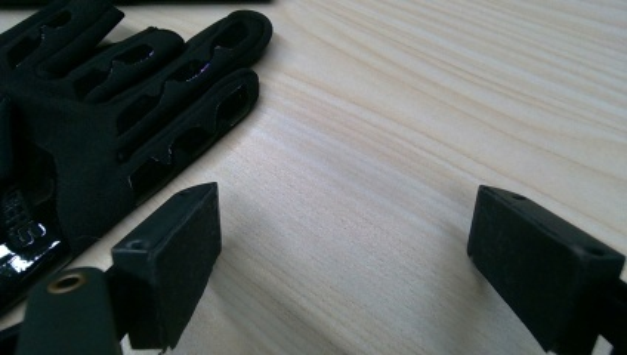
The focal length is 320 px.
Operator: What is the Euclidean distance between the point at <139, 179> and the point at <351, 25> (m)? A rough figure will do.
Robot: 0.12m
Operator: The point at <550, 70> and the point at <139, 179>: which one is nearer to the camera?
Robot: the point at <139, 179>
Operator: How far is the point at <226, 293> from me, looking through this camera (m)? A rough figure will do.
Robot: 0.10m
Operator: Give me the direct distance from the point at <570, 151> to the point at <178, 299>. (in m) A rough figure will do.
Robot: 0.14m
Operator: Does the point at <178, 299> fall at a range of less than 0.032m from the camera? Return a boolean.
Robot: false
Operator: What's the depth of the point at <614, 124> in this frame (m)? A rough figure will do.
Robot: 0.13m
